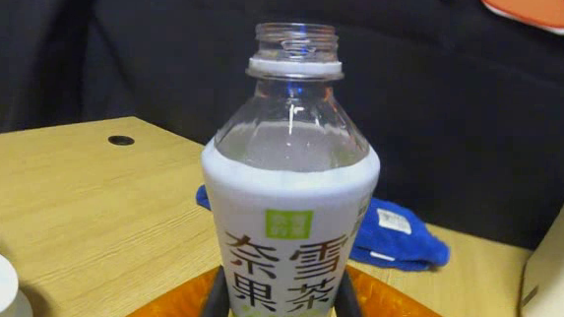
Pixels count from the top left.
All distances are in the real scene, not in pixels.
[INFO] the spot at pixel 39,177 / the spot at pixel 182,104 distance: 35.4 cm.
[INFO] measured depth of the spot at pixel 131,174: 45.8 cm.
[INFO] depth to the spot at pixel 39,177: 37.3 cm.
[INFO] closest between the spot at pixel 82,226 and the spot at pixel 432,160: The spot at pixel 82,226.
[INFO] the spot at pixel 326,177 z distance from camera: 8.2 cm.
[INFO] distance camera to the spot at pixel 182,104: 64.4 cm.
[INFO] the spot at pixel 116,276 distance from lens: 25.6 cm.
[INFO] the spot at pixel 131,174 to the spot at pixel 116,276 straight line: 23.9 cm.
